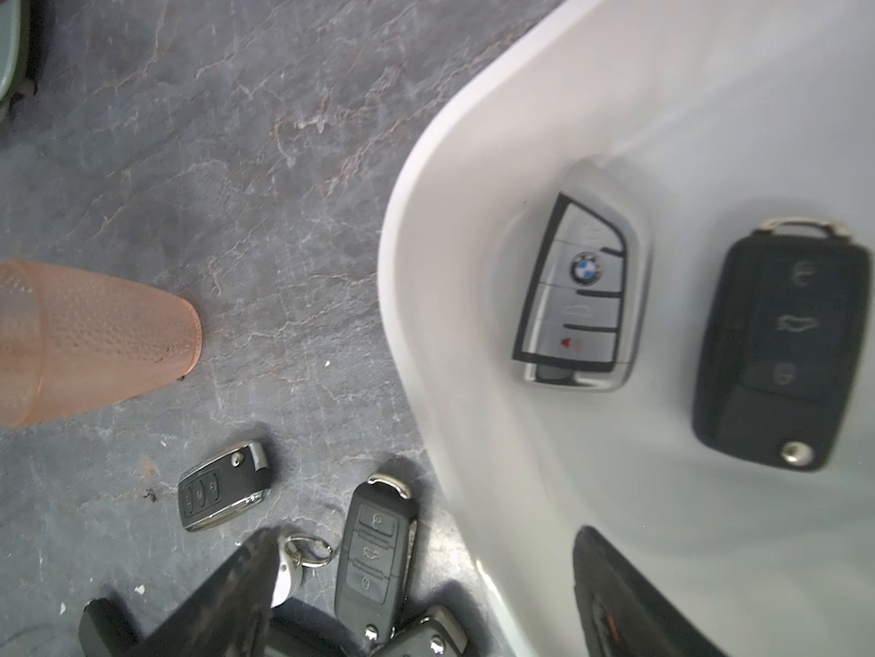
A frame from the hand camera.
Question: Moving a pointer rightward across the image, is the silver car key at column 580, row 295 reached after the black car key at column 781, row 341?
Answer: No

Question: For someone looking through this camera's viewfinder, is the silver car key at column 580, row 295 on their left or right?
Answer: Right

